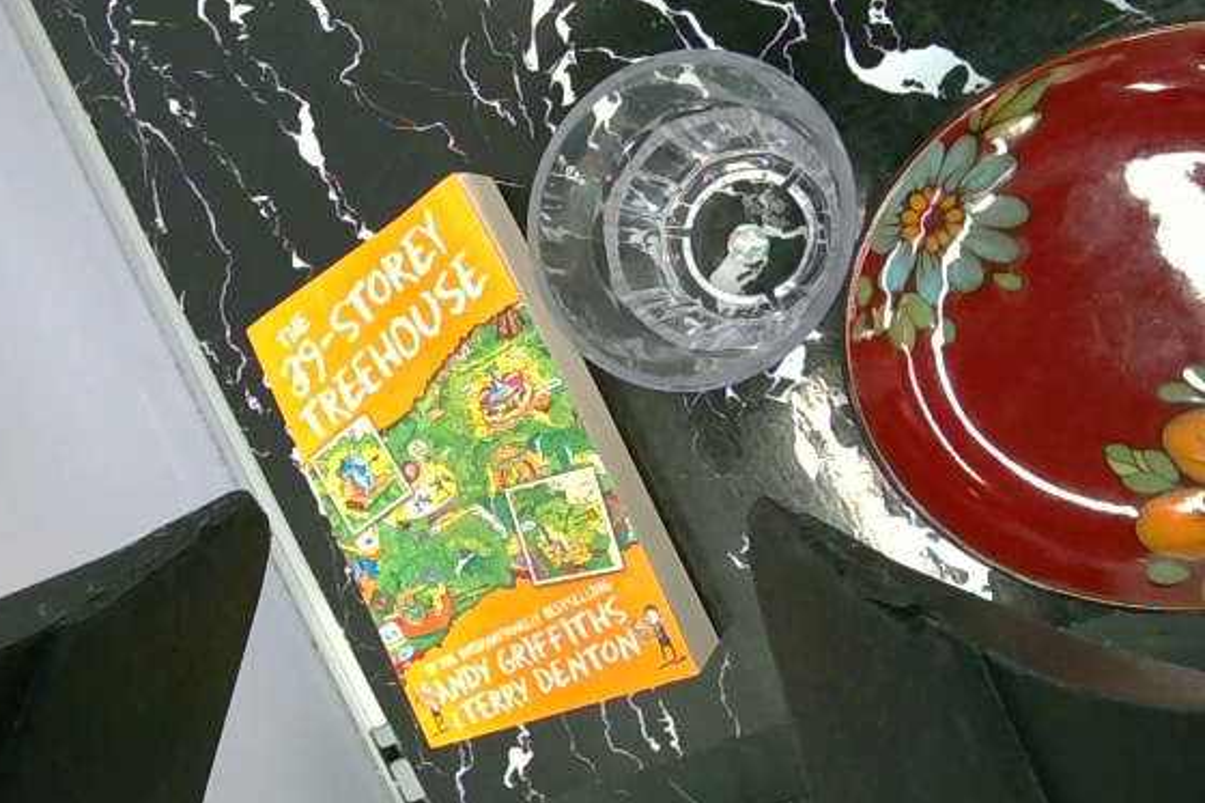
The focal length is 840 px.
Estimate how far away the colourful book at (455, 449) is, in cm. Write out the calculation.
Actual span ≈ 19.5 cm
Edges: (358, 248), (580, 705)
Span in pixels = √((580 - 358)² + (705 - 248)²) = 508 px
Depth = focal length × actual span / span in pixels = 840 × 19.5 / 508 = 32.2 cm
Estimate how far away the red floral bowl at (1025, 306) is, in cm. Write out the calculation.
Actual span ≈ 14.7 cm
Edges: (1025, 74), (1025, 580)
Span in pixels = 580 - 74 = 506 px
Depth = focal length × actual span / span in pixels = 840 × 14.7 / 506 = 24.4 cm
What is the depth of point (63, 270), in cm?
44.1
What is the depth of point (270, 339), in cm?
36.1
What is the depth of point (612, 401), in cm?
31.9
